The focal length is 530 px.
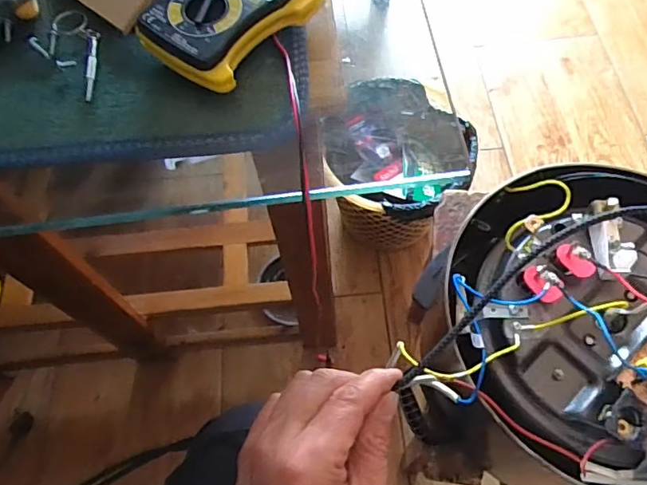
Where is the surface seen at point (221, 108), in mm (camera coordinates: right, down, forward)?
(-68, -89, 351)

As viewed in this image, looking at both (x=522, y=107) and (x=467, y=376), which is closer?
(x=467, y=376)

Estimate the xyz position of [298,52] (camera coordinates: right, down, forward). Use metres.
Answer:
(-0.017, -0.135, 0.373)

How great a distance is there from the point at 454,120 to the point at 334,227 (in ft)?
1.021

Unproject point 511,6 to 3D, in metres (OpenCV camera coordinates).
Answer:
(0.486, -0.609, 1.355)

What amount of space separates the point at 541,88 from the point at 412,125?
45.9 cm

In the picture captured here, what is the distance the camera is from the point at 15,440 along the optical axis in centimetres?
89.8

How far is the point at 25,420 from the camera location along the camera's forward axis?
36.31 inches

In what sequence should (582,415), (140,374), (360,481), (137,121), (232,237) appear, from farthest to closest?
(140,374) > (232,237) > (582,415) > (137,121) > (360,481)

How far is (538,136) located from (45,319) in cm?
102.4

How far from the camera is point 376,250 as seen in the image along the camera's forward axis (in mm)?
1044

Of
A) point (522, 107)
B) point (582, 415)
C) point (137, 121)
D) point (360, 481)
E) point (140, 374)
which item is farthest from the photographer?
point (522, 107)

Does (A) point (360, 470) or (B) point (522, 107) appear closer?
(A) point (360, 470)

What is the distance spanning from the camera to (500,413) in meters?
0.390

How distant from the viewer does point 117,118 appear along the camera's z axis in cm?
35.4

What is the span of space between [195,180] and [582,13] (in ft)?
3.400

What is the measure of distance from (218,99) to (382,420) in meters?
0.228

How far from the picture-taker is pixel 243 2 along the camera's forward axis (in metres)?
0.344

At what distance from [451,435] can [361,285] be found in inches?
19.93

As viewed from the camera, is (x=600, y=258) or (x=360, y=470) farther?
(x=600, y=258)

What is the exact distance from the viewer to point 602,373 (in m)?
0.409

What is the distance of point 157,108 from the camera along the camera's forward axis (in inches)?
13.96

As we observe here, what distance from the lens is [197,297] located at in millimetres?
828
